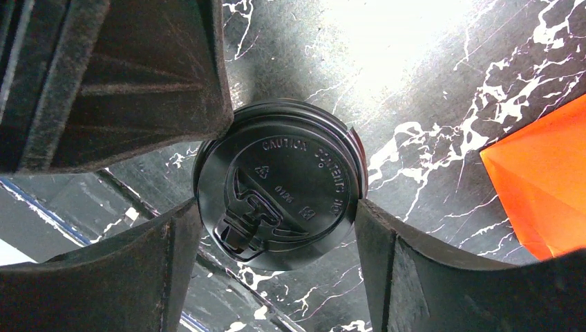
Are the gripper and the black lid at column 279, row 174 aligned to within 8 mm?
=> No.
